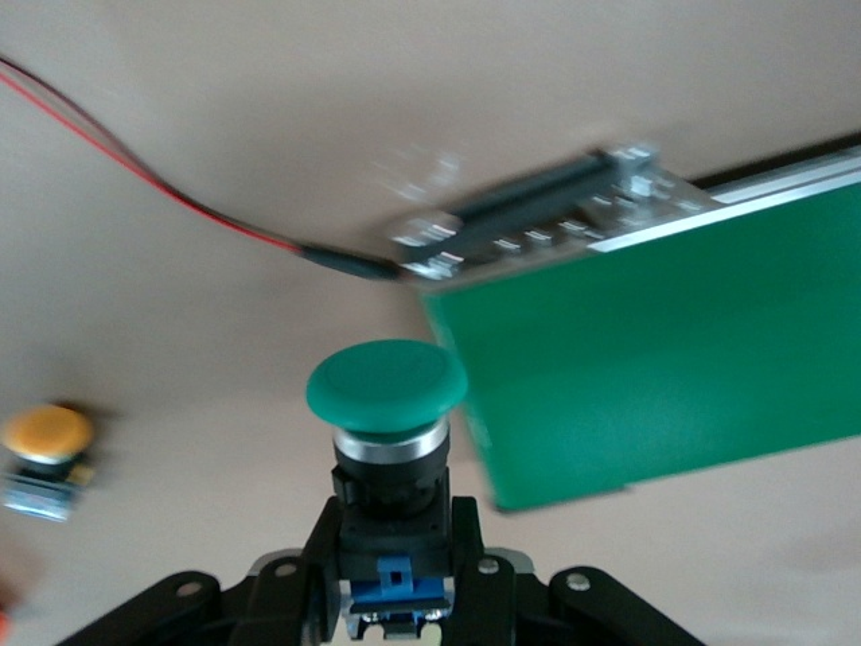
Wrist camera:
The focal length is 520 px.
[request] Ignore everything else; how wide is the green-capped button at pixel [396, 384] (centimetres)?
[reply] 4.0 centimetres
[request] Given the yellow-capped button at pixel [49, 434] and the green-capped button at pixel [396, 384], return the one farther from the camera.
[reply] the yellow-capped button
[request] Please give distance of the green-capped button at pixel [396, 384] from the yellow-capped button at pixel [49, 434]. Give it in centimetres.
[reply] 30.7 centimetres
